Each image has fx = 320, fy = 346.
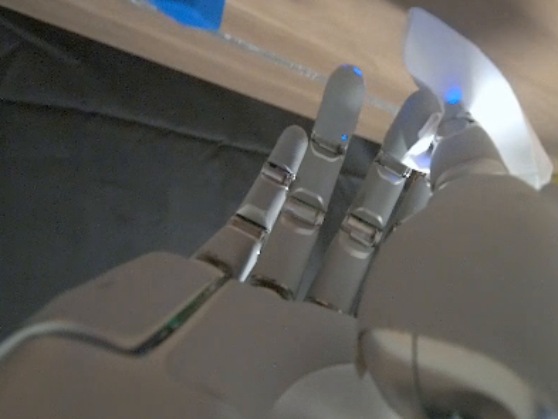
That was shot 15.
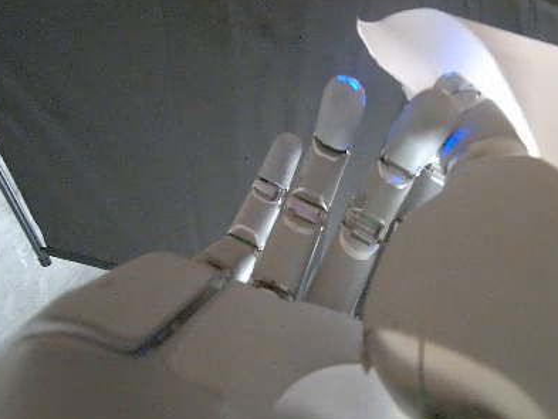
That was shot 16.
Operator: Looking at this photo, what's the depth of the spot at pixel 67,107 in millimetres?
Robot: I'd say 666 mm.
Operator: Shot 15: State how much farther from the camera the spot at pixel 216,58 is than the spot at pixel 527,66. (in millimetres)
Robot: Estimated 229 mm.
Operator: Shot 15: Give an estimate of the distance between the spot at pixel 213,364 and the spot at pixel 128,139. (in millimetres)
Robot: About 540 mm, straight-line.
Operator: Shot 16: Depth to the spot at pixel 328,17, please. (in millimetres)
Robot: Around 461 mm.
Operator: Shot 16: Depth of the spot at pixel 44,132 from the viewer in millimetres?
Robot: Depth: 717 mm.
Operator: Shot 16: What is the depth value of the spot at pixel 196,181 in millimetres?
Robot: 691 mm or so.
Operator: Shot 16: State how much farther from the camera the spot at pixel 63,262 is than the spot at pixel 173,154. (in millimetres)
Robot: Around 583 mm, I think.
